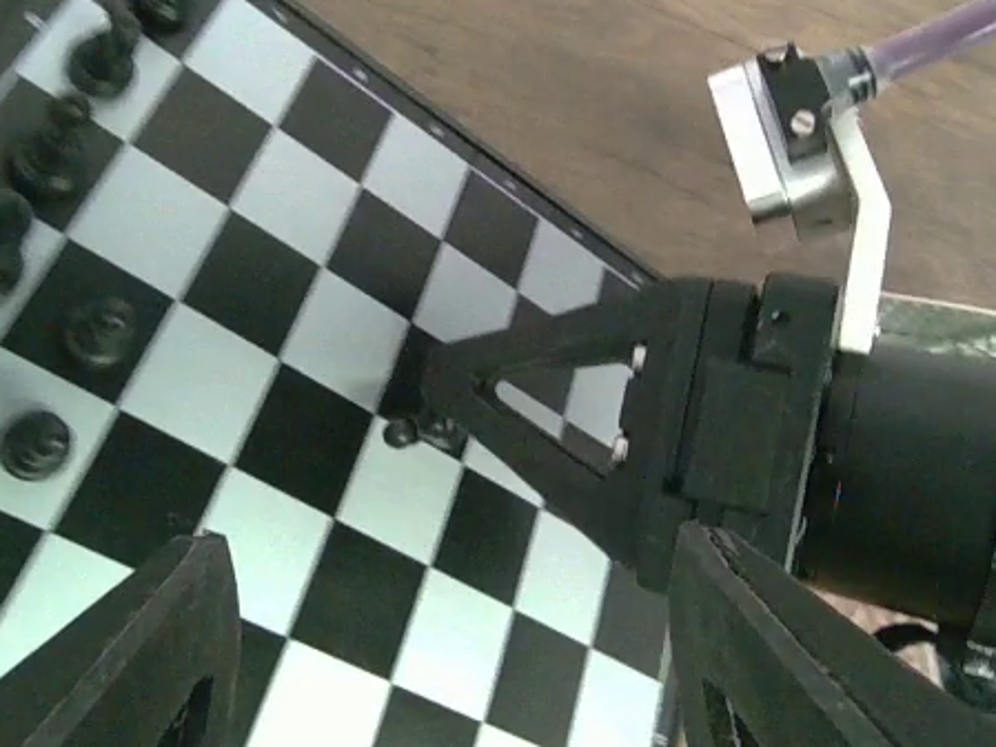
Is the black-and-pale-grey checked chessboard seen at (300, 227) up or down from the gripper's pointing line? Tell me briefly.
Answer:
You'd move down.
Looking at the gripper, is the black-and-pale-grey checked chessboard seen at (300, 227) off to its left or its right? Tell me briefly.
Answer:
Left, as far as I can tell.
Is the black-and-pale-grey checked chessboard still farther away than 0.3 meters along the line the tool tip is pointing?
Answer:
No.
